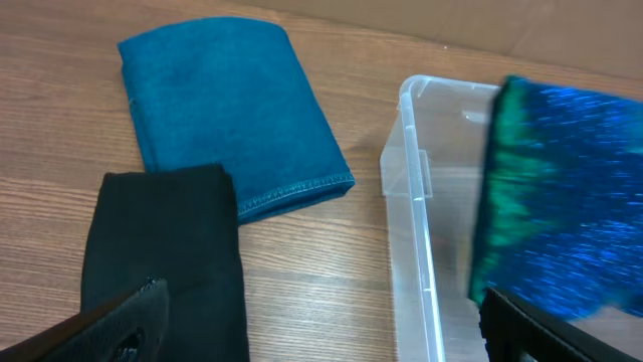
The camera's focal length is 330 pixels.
Input: Which side of centre, left or right, is the only one the part of the blue cloth @ (x=224, y=109) is absent from?
Output: right
Input: If the image were cropped to keep only x >= width / 2, would the part of the blue cloth @ (x=224, y=109) be cut out?
Output: yes
Input: If the left half of the photo were blacked out, could you still see the black garment @ (x=164, y=224)?
Output: no
